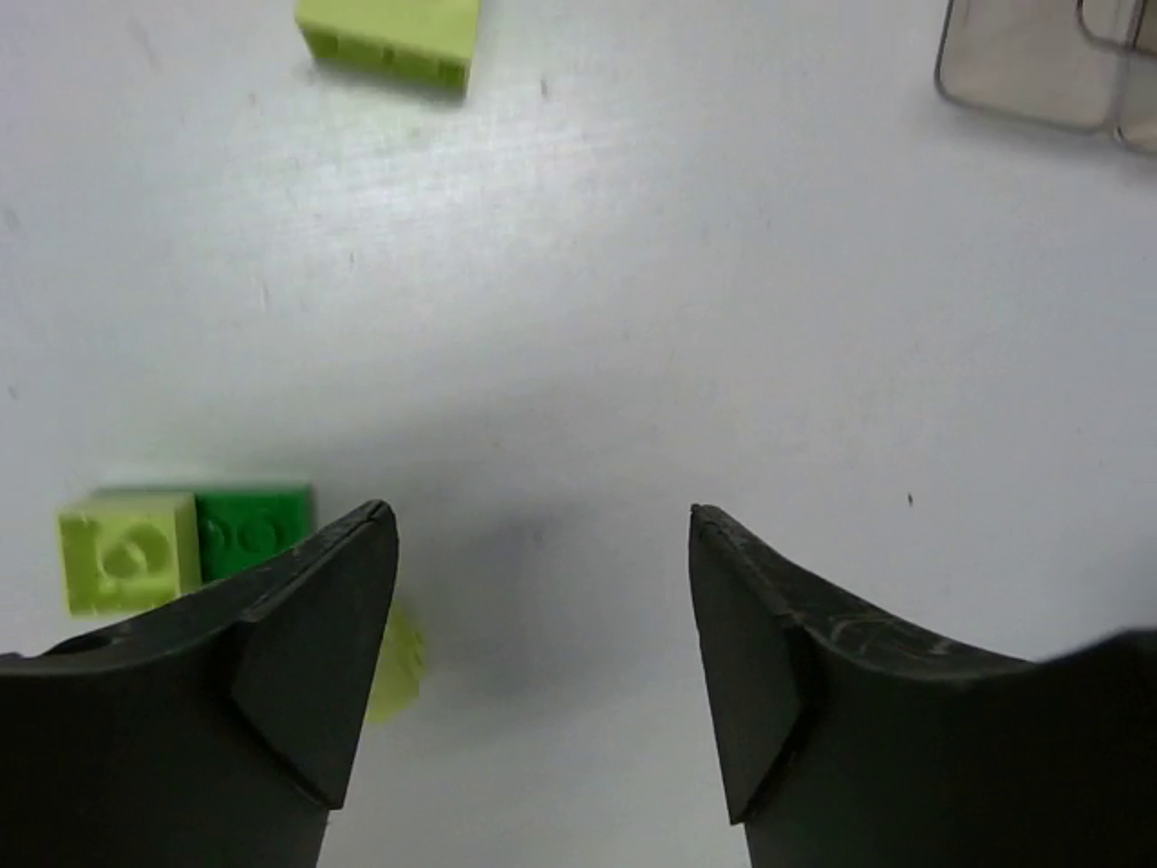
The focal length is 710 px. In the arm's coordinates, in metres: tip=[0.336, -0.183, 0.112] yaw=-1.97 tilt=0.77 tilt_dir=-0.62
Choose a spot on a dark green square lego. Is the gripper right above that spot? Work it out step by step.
Dark green square lego: at (246, 528)
Going straight down, the gripper lands at: (492, 449)
Error right in the image ~ -0.081 m
Error up in the image ~ -0.022 m
Image right, in the arm's axes = (cos(yaw), sin(yaw)) = (cos(-1.97), sin(-1.97)) = (-0.389, -0.921)
Image up, in the arm's axes = (-sin(yaw), cos(yaw)) = (0.921, -0.389)
Move = error right * image right + error up * image up = -0.081 * (-0.389, -0.921) + (-0.022) * (0.921, -0.389) = (0.011, 0.083) m
Goal = tip + move = (0.336, -0.183) + (0.011, 0.083) = (0.347, -0.100) m
Distance to move = sqrt(0.011**2 + 0.083**2) = 0.084 m
Lined up (within 0.02 m)? 0.084 >= 0.02, so no
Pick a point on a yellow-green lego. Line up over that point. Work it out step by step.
Yellow-green lego: at (420, 40)
Going straight down, the gripper lands at: (492, 449)
Error right in the image ~ -0.022 m
Error up in the image ~ 0.119 m
Image right, in the arm's axes = (cos(yaw), sin(yaw)) = (cos(-1.97), sin(-1.97)) = (-0.389, -0.921)
Image up, in the arm's axes = (-sin(yaw), cos(yaw)) = (0.921, -0.389)
Move = error right * image right + error up * image up = -0.022 * (-0.389, -0.921) + 0.119 * (0.921, -0.389) = (0.118, -0.026) m
Goal = tip + move = (0.336, -0.183) + (0.118, -0.026) = (0.454, -0.209) m
Distance to move = sqrt(0.118**2 + (-0.026)**2) = 0.121 m
Lined up to begin with (within 0.02 m)? 0.121 >= 0.02, so no
